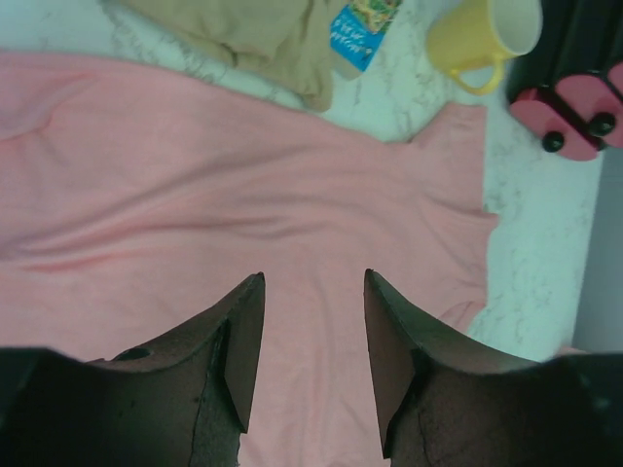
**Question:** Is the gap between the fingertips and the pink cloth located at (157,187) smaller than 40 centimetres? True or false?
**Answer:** True

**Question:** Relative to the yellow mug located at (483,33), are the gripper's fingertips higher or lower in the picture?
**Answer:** The gripper's fingertips are lower in the picture.

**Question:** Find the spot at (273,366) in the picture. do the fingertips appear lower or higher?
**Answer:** The fingertips are higher in the picture.

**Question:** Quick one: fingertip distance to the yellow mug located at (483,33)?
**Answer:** Around 36.9 centimetres to the yellow mug located at (483,33).

